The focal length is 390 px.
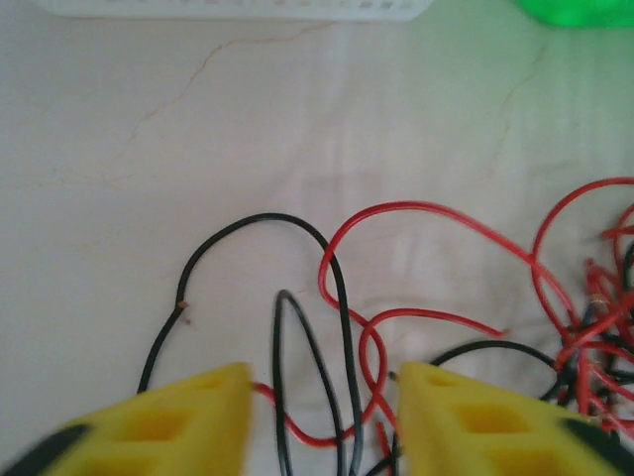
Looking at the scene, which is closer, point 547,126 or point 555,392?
point 555,392

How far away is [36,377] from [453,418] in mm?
155

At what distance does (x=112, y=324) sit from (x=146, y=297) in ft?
0.054

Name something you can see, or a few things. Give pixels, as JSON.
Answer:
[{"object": "cables", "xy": [345, 327]}]

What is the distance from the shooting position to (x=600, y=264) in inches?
7.84

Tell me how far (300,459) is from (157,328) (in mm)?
78

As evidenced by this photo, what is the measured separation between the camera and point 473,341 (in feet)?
0.584

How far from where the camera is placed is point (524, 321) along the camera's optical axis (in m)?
0.184

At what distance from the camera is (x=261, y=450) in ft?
0.502

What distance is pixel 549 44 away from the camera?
23.0 cm

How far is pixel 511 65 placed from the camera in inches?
8.72

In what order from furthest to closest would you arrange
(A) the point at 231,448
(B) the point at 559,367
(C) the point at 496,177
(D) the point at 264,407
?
(C) the point at 496,177 → (B) the point at 559,367 → (D) the point at 264,407 → (A) the point at 231,448

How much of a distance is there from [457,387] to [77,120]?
185mm

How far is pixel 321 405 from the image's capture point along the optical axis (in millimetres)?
161

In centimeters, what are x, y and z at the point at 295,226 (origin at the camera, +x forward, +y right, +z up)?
(17.8, -1.0, 0.5)

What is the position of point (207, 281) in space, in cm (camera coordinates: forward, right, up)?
(16.5, -4.7, -1.9)

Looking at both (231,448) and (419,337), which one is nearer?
(231,448)

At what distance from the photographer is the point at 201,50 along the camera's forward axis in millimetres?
191
